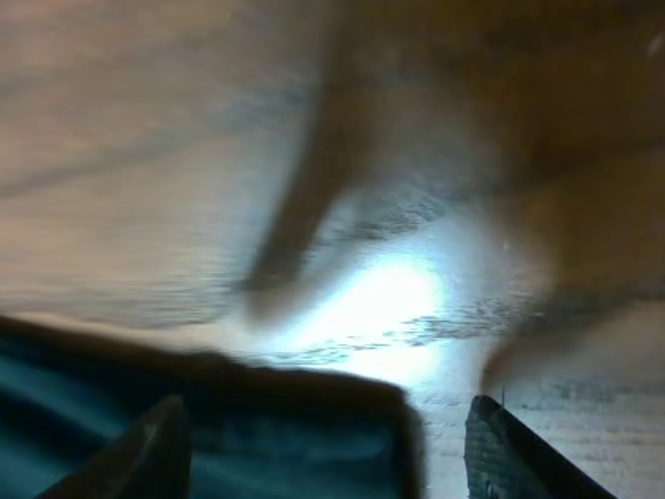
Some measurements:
Q: Distance of pixel [27, 297] from the lens, in m? A rough figure will do. Format: JSON
A: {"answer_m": 0.13}
Q: I want to know how far pixel [294, 322] is from the camera. I need it in m. A rough figure will do. Format: JSON
A: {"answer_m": 0.11}
Q: Let me know whether pixel [619, 152] is farther from the camera than 0.05 m. Format: JSON
A: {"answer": true}
Q: Which of pixel [33, 161] and pixel [566, 41] is at the front, depth-wise? Format: JSON
A: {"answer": "pixel [566, 41]"}
Q: In this picture, how far from the camera is pixel [168, 483], in m? A rough figure will do. Format: JSON
A: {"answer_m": 0.08}
Q: the depth at pixel [422, 54], in m? A rough figure will do. Format: JSON
A: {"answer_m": 0.08}
Q: how far away is pixel [566, 41] from pixel [619, 152]
I need it in m. A rough figure will do. Format: JSON
A: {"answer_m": 0.02}
